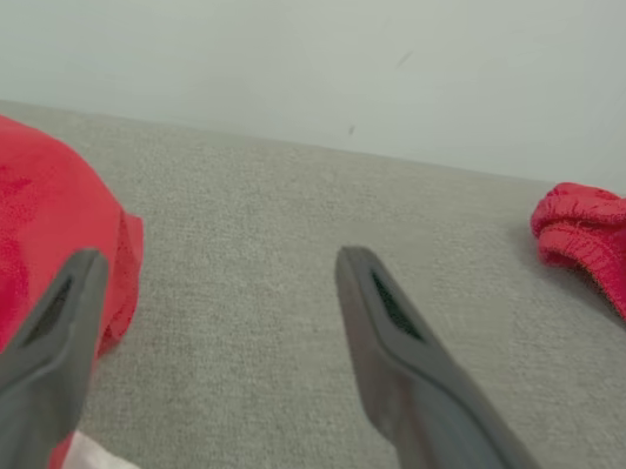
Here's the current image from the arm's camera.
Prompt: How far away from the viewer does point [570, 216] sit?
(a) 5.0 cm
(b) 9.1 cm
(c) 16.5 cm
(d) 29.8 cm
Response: (d)

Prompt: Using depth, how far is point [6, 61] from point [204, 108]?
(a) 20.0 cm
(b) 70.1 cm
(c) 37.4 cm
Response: (a)

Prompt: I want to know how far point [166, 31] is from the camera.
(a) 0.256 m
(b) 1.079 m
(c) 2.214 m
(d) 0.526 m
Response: (d)

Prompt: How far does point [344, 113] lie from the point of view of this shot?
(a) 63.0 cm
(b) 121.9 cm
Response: (a)

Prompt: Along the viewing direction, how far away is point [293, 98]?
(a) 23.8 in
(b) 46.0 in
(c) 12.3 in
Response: (a)

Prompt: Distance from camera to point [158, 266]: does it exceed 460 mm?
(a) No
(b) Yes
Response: (a)

